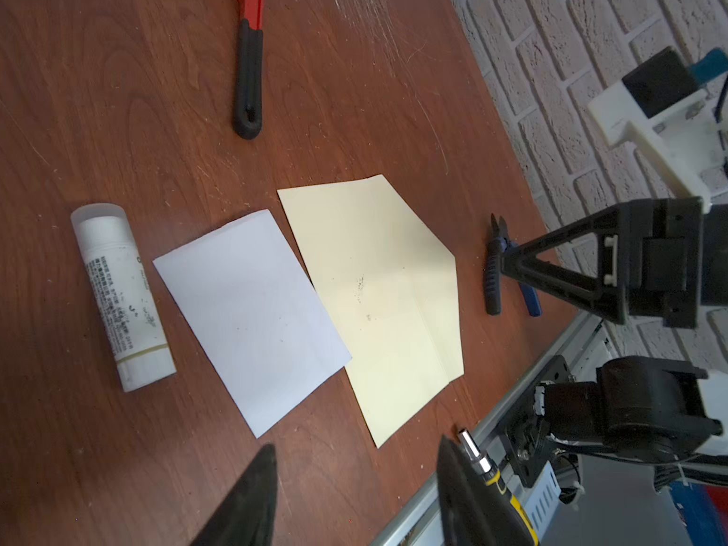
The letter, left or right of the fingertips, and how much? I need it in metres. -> left: 0.075m
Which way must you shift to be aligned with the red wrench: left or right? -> left
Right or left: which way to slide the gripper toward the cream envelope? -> right
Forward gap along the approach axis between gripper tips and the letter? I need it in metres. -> about 0.134m
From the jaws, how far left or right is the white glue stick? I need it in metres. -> left: 0.126m
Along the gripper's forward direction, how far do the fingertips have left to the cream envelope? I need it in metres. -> about 0.205m
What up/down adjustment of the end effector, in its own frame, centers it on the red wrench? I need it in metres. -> up: 0.125m
